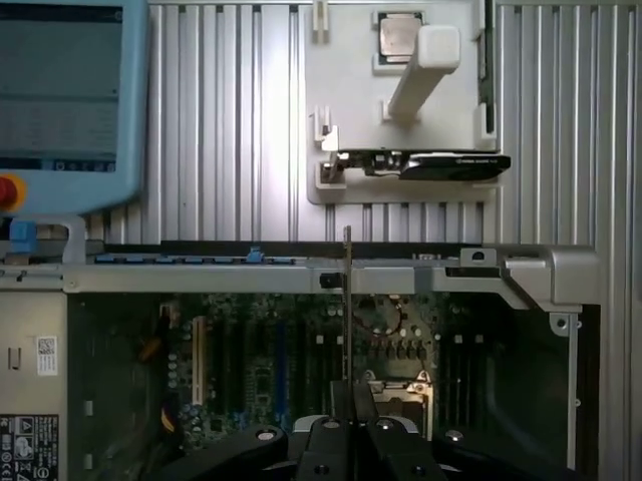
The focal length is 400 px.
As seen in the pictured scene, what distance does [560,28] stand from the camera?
420 millimetres

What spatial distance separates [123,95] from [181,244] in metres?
0.154

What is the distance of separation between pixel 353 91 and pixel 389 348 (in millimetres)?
268

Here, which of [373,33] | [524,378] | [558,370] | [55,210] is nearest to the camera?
[558,370]

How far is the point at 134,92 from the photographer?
14.99 inches

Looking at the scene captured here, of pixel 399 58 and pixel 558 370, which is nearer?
pixel 558 370

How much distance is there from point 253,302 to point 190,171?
154 millimetres

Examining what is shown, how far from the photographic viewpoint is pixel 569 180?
0.419m

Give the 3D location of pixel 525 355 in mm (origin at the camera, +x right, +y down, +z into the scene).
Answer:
(171, 92, 326)

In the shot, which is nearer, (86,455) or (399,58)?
(86,455)

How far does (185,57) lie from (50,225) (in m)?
0.222

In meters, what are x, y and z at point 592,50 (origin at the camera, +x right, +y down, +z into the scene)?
(0.293, -0.210, 0.420)

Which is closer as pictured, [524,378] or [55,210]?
[524,378]

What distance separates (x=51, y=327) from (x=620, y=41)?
1.936 feet

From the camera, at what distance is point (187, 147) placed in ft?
1.375

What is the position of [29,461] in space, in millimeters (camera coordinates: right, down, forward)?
(-187, 140, 252)

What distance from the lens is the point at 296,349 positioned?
40.1 centimetres

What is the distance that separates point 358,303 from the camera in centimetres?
40.1

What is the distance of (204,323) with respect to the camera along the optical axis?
39.4 cm

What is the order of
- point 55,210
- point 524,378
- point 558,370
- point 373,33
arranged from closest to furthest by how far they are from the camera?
point 558,370 < point 524,378 < point 55,210 < point 373,33

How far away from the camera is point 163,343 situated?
40.0 centimetres

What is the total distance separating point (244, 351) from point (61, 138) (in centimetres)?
27.8

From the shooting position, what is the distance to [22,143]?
38.5 centimetres
